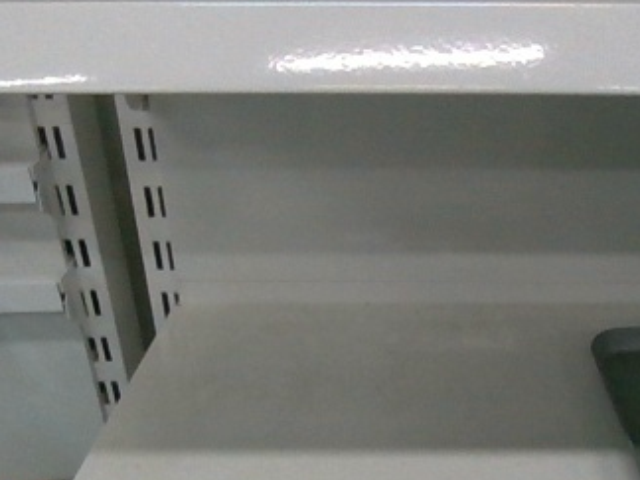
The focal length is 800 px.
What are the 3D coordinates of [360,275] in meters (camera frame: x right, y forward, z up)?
(0.035, 0.683, -0.031)

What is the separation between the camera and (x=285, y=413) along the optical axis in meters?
0.554

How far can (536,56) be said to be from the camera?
0.840 feet

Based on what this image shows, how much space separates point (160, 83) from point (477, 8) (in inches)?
4.12

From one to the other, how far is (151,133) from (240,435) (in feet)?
0.833

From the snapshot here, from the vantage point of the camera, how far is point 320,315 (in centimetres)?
67.5

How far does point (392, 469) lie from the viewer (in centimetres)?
48.7

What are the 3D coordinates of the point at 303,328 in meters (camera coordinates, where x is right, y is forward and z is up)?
(-0.013, 0.656, -0.073)

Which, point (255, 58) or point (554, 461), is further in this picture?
point (554, 461)

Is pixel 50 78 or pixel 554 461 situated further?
pixel 554 461

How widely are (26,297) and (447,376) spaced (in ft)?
1.175

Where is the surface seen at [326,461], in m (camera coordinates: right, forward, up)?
(0.004, 0.502, -0.141)

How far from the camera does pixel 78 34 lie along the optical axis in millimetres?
275

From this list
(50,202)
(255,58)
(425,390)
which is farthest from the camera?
(50,202)

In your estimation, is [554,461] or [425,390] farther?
[425,390]

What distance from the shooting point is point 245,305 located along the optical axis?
0.698 m

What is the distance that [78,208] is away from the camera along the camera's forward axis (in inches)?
26.96

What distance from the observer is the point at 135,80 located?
0.909 ft

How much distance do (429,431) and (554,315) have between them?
0.190 m

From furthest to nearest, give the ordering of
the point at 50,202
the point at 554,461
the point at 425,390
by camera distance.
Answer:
1. the point at 50,202
2. the point at 425,390
3. the point at 554,461

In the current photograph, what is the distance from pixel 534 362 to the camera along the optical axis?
0.588 m

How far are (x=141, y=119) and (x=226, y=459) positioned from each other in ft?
0.915
